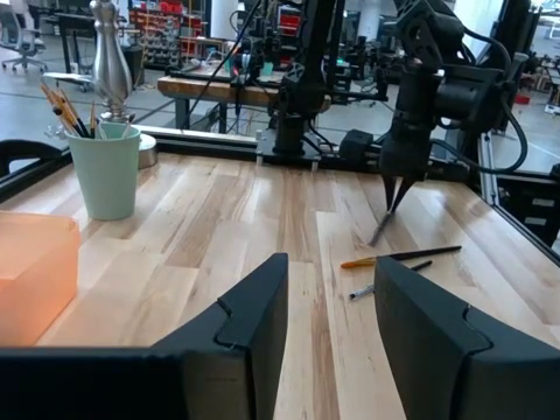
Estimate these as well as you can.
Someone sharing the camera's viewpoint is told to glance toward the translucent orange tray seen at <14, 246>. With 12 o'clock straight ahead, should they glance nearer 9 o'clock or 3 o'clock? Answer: 9 o'clock
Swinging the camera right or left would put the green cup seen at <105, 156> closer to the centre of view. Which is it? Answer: left
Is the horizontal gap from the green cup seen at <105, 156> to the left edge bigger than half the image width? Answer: no
